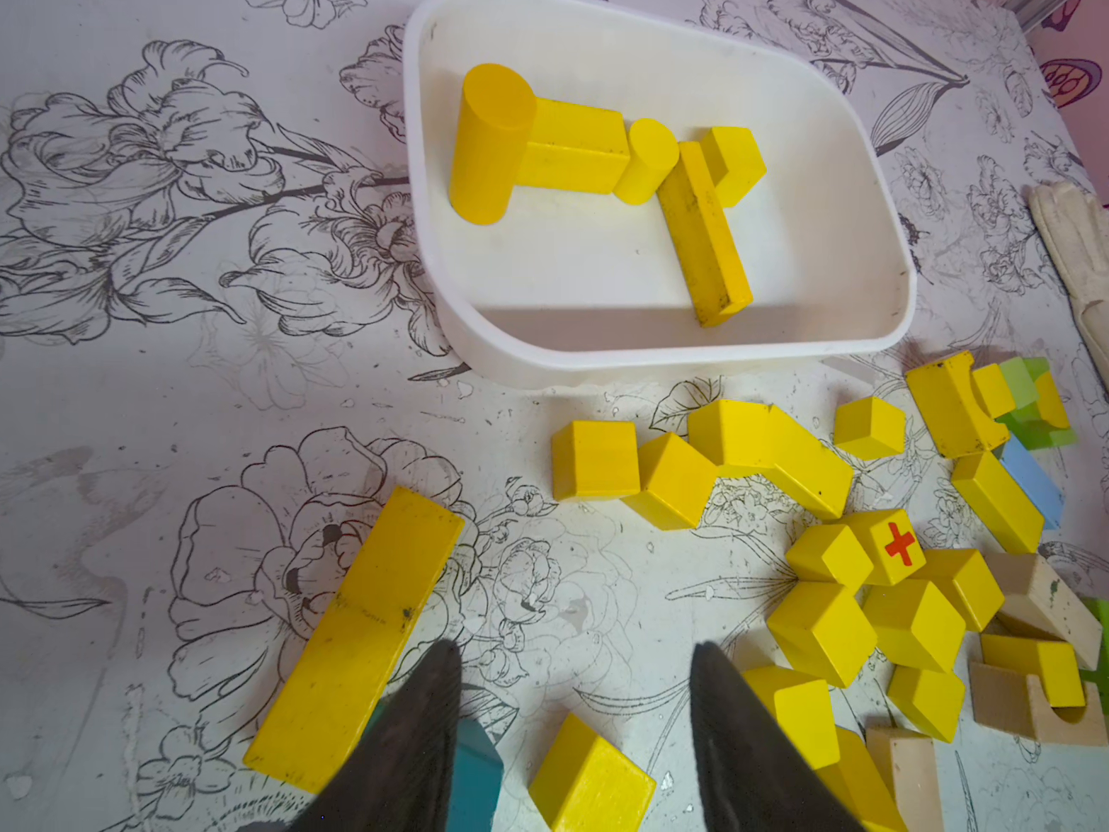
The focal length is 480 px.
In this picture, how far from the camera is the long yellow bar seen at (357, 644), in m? 0.164 m.
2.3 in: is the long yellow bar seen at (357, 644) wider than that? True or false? False.
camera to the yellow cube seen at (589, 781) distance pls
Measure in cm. 16.5 cm.
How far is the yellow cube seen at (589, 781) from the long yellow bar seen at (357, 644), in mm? 92 mm.
